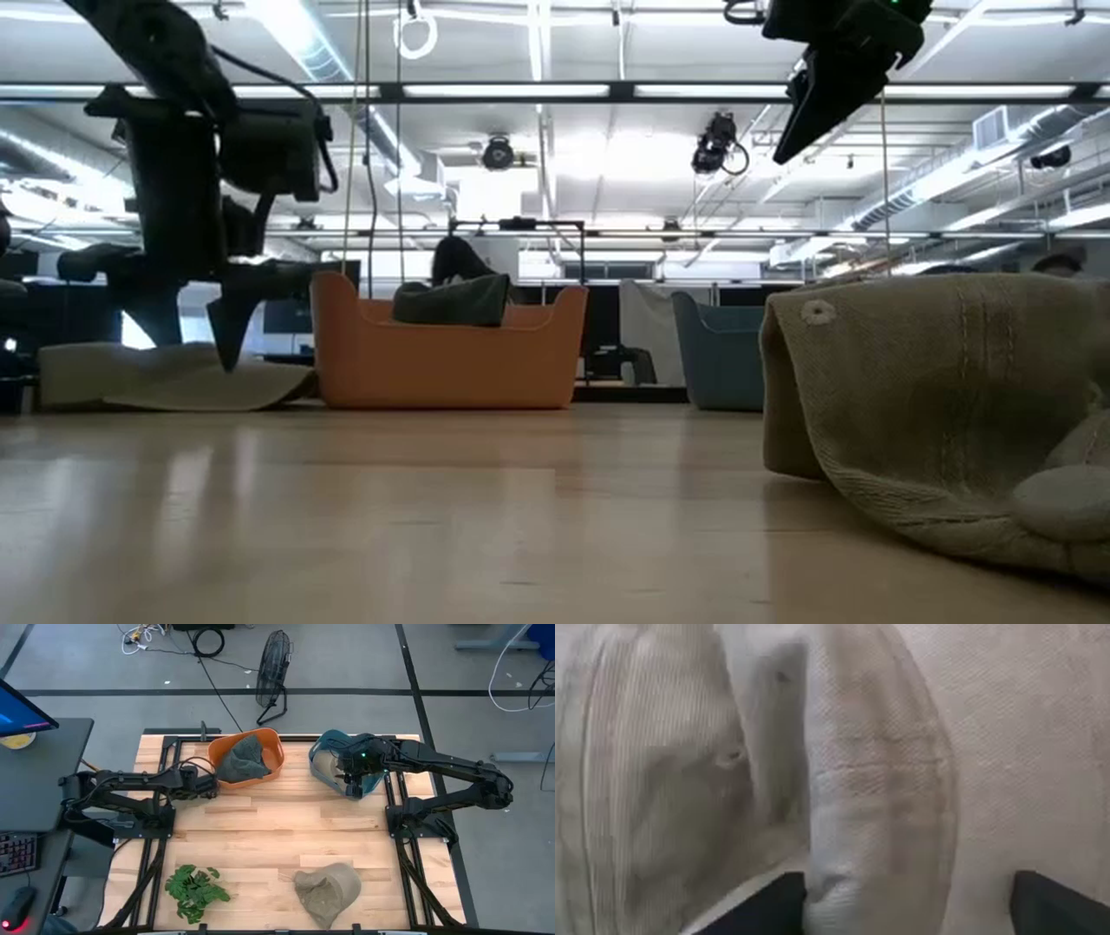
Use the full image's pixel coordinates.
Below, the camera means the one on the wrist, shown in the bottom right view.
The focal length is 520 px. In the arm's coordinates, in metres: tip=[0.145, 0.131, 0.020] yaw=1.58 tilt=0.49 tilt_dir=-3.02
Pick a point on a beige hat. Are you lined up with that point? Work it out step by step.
Beige hat: pixel (878, 740)
Going straight down, the gripper lands at: (913, 899)
Gap right in the image ~ -0.007 m
Gap up in the image ~ 0.029 m
Image right, in the arm's axes = (cos(yaw), sin(yaw)) = (cos(1.58), sin(1.58)) = (-0.009, 1.000)
Image up, in the arm's axes = (-sin(yaw), cos(yaw)) = (-1.000, -0.009)
Move = gap right * image right + gap up * image up = -0.007 * (-0.009, 1.000) + 0.029 * (-1.000, -0.009) = (-0.029, -0.007) m
Target = tip + move = (0.145, 0.131) + (-0.029, -0.007) = (0.116, 0.124) m
Length of the move = sqrt((-0.029)**2 + (-0.007)**2) = 0.030 m
Lined up (within 0.02 m)? 0.030 >= 0.02, so no
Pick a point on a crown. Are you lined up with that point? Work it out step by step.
Crown: pixel (862, 820)
Going straight down, the gripper lands at: (913, 899)
Gap right in the image ~ -0.010 m
Gap up in the image ~ 0.014 m
Image right, in the arm's axes = (cos(yaw), sin(yaw)) = (cos(1.58), sin(1.58)) = (-0.009, 1.000)
Image up, in the arm's axes = (-sin(yaw), cos(yaw)) = (-1.000, -0.009)
Move = gap right * image right + gap up * image up = -0.010 * (-0.009, 1.000) + 0.014 * (-1.000, -0.009) = (-0.014, -0.010) m
Target = tip + move = (0.145, 0.131) + (-0.014, -0.010) = (0.131, 0.121) m
Length of the move = sqrt((-0.014)**2 + (-0.010)**2) = 0.017 m
Lined up (within 0.02 m)? 0.017 < 0.02, so yes
